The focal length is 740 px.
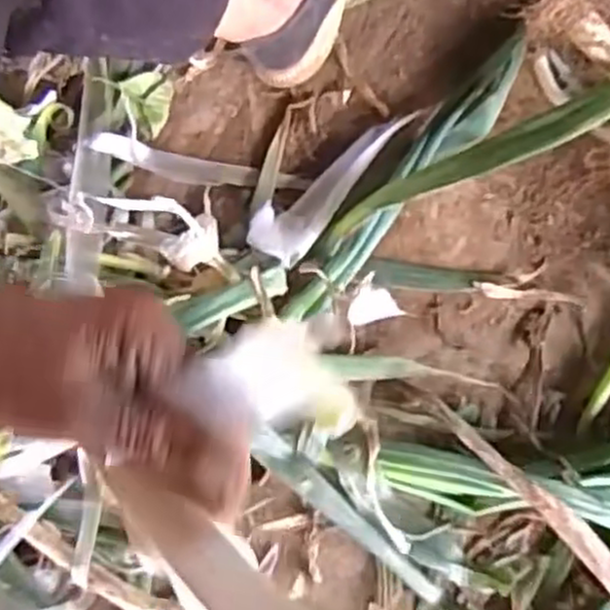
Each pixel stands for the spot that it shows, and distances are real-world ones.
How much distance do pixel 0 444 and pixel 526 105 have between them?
624mm

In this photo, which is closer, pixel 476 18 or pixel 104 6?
pixel 104 6

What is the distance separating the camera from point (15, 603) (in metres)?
0.601

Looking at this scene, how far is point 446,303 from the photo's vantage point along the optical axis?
2.472 ft

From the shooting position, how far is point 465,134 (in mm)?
779

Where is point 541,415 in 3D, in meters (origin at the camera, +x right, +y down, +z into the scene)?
(0.214, 0.102, 0.741)

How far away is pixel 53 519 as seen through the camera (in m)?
0.644

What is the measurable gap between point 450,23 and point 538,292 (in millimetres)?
298

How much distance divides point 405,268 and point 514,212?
0.128 metres

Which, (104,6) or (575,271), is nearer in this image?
(104,6)

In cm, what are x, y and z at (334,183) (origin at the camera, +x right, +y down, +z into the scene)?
(2.4, -12.2, 74.9)

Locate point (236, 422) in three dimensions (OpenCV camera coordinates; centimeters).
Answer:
(-2.4, 3.9, 24.8)

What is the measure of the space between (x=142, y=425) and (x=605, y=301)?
63.6 centimetres

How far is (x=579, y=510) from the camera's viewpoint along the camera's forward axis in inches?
26.96

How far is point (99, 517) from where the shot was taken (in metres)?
0.653

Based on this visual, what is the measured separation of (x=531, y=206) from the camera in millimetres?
791

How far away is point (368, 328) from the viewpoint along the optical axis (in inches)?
29.47

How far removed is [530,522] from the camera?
0.724 meters

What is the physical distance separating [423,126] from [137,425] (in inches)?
23.86

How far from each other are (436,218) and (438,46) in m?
0.188
